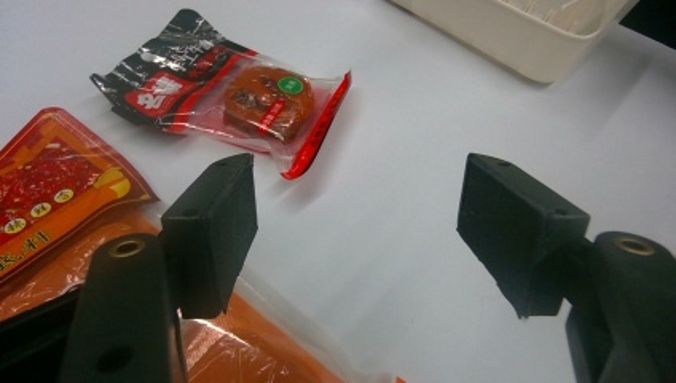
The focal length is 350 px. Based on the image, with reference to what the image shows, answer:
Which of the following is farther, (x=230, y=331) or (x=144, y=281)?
(x=230, y=331)

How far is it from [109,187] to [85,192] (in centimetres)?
1.2

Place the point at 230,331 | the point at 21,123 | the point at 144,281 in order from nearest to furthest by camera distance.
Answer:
1. the point at 144,281
2. the point at 230,331
3. the point at 21,123

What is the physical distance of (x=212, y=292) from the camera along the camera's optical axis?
7.8 cm

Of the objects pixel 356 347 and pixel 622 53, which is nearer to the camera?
pixel 356 347

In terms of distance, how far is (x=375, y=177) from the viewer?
22.5 cm

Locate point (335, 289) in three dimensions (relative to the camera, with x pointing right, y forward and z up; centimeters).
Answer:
(0.0, 17.6, -5.0)

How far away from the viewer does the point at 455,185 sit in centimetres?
23.1

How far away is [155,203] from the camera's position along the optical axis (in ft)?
0.620

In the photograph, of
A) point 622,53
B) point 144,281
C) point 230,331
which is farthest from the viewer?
point 622,53

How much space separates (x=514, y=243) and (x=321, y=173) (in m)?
0.149

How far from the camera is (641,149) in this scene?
28.6 centimetres

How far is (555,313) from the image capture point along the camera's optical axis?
0.265ft

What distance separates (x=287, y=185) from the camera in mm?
211

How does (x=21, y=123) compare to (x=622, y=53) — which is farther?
(x=622, y=53)

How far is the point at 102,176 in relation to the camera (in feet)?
0.603

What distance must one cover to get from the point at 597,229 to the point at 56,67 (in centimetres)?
38.9

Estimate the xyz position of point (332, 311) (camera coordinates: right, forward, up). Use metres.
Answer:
(-0.002, 0.170, -0.060)

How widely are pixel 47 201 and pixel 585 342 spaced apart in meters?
0.221

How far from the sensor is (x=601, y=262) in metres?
0.066

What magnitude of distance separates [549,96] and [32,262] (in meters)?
0.382

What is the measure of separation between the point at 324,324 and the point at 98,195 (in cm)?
13.1

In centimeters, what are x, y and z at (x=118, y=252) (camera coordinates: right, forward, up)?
(-4.5, 7.1, -1.3)
